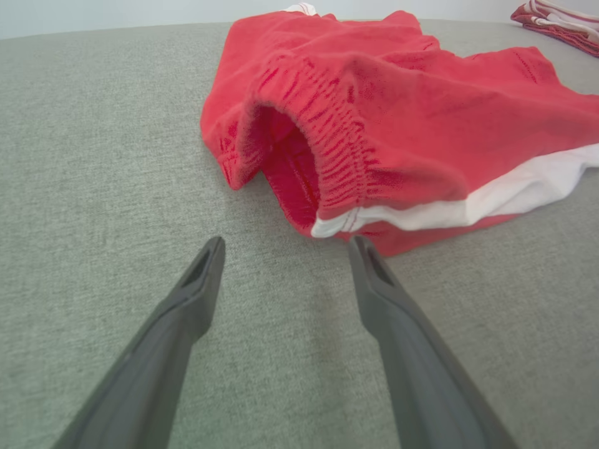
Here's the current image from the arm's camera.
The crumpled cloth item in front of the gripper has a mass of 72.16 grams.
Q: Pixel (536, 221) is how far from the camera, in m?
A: approx. 0.173 m
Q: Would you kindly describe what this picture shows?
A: Two gripper fingers point towards a crumpled red and white cloth item on a grey-green surface, with another piece of red and white fabric in the top right corner.
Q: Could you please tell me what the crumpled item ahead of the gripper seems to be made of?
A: It seems to be made of soft fabric.
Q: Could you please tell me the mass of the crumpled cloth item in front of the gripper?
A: 72.16 grams
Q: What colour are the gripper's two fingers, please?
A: Dark grey
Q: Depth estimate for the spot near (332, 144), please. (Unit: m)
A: approx. 0.090 m
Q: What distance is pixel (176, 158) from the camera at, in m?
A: approx. 0.165 m
